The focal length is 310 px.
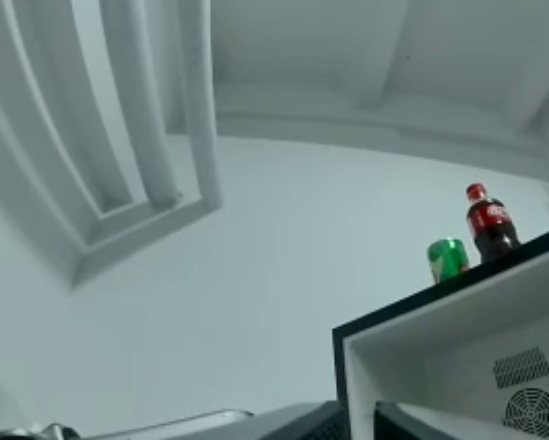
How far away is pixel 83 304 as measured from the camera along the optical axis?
110.3 centimetres

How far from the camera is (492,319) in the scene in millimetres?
348

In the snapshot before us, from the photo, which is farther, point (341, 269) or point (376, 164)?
point (376, 164)

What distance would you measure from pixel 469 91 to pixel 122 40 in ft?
7.883

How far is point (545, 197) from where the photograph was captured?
1.565 meters

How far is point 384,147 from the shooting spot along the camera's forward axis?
189.3 cm

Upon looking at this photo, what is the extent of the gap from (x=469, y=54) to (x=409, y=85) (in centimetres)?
51.5

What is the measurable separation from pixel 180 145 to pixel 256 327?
3.688 ft

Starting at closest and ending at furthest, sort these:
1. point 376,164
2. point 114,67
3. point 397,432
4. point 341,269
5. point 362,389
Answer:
point 397,432 < point 362,389 < point 114,67 < point 341,269 < point 376,164

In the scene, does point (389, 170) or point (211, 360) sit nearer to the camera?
point (211, 360)

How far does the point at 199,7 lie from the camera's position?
2.567 feet

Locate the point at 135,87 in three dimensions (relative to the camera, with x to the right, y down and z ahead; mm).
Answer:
(-453, -415, 976)

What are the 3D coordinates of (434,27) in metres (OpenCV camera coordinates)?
(1.017, -1.370, 1.798)

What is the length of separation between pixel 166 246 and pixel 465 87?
7.825 feet

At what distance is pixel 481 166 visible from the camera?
1.865m

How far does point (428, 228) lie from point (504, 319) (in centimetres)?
106.1

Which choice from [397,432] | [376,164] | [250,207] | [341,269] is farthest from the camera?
[376,164]

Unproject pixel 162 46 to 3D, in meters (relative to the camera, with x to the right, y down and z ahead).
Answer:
(-0.628, -0.911, 1.604)

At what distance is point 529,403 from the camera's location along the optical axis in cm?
30.1

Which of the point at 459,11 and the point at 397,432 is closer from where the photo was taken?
the point at 397,432

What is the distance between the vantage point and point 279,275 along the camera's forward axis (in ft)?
3.840

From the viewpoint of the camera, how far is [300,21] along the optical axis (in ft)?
6.215

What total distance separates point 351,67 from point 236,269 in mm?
1698
